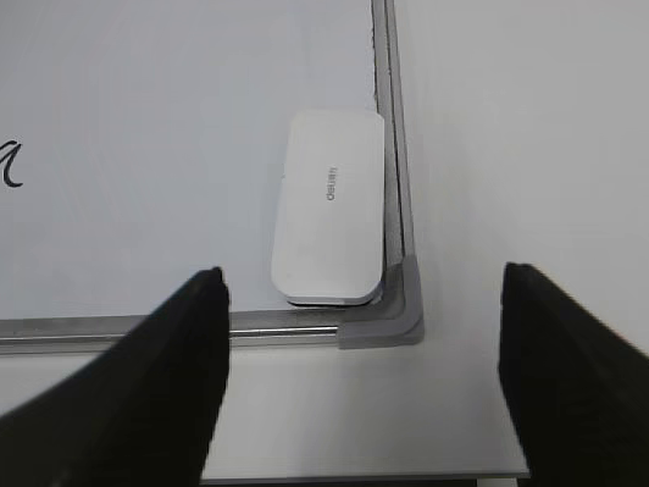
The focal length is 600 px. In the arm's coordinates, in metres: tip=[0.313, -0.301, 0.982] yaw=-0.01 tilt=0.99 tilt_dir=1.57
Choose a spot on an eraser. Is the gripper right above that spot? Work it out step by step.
Eraser: pixel (328, 208)
Spot straight below the gripper: (360, 460)
Offset right in the picture ≈ -0.017 m
Offset up in the picture ≈ 0.133 m
Picture right, in the arm's axes = (cos(yaw), sin(yaw)) = (cos(-0.01), sin(-0.01)) = (1.000, -0.010)
Picture up, in the arm's axes = (-sin(yaw), cos(yaw)) = (0.010, 1.000)
Move = offset right * picture right + offset up * picture up = -0.017 * (1.000, -0.010) + 0.133 * (0.010, 1.000) = (-0.016, 0.133) m
Target = tip + move = (0.313, -0.301) + (-0.016, 0.133) = (0.297, -0.168) m
Distance to move = sqrt((-0.016)^2 + 0.133^2) = 0.134 m
Lined up (within 0.02 m)? 0.134 >= 0.02, so no
